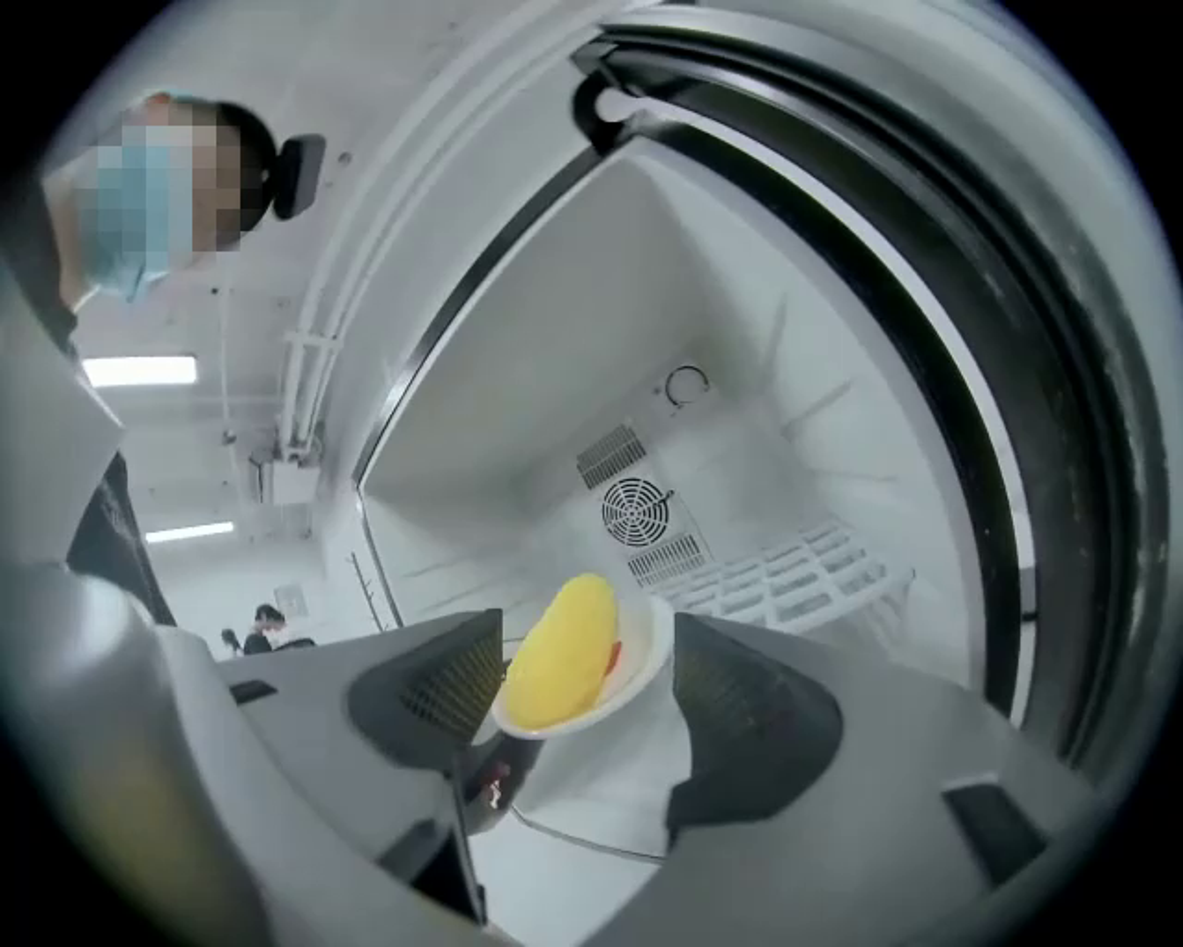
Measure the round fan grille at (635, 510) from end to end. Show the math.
Actual span ~ 7.8 cm
Endpoints: (633, 544), (637, 478)
Span in the image = sqrt((637 - 633)**2 + (544 - 478)**2) = 66 px
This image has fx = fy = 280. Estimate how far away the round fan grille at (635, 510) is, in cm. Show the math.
Distance from the camera = focal length * actual span / span in the image = 280 * 7.8 / 66 = 33.1 cm
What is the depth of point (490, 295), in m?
0.142
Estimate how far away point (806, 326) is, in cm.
8.3
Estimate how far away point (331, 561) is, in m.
2.894
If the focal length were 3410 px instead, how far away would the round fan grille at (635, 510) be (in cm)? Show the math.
Distance from the camera = focal length * actual span / span in the image = 3410 * 7.8 / 66 = 403.0 cm
